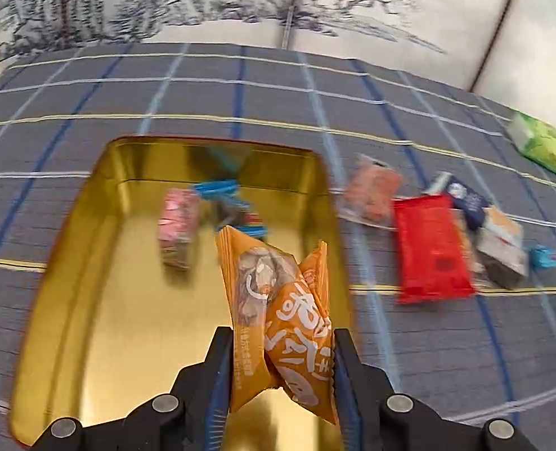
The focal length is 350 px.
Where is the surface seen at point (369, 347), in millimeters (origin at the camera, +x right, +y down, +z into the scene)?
(63, 83, 223)

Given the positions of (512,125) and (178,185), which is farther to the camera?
(512,125)

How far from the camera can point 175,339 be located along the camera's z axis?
0.675ft

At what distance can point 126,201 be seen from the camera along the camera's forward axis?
10.93 inches

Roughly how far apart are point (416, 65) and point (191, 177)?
693mm

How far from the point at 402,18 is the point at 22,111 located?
0.761m

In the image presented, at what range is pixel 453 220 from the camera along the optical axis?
0.282 meters

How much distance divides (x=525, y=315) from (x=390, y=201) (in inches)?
6.90

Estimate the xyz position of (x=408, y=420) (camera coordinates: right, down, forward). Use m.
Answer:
(0.029, 0.043, 0.064)

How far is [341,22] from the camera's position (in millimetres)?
669

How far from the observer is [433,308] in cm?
25.2

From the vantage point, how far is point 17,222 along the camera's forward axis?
24.4cm

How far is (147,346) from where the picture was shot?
199 millimetres

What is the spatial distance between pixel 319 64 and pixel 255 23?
0.222m

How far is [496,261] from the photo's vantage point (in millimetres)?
267

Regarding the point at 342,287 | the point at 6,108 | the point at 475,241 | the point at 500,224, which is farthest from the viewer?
the point at 6,108

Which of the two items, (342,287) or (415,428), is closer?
(415,428)

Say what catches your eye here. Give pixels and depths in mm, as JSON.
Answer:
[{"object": "pink packet", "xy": [179, 221], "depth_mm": 230}, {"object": "small blue packet", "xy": [218, 189], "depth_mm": 277}, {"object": "red toffee tin", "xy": [433, 250], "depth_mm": 263}, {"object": "orange snack bag", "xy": [279, 311], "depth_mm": 107}]
